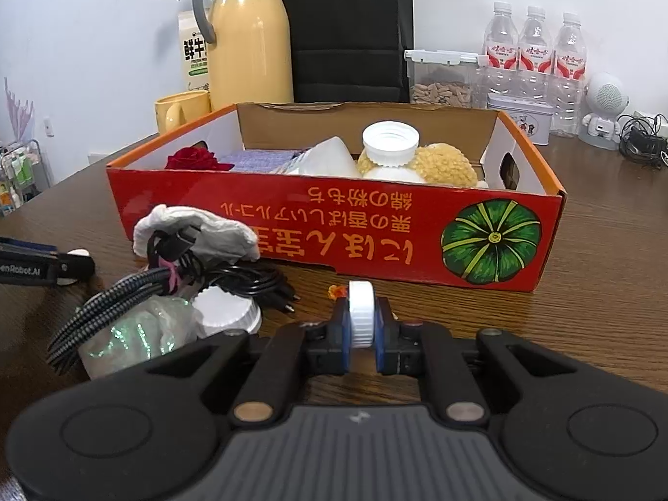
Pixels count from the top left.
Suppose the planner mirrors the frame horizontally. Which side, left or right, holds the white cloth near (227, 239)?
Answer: Right.
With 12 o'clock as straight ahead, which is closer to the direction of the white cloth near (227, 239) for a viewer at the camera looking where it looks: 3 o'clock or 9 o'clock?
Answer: 9 o'clock.
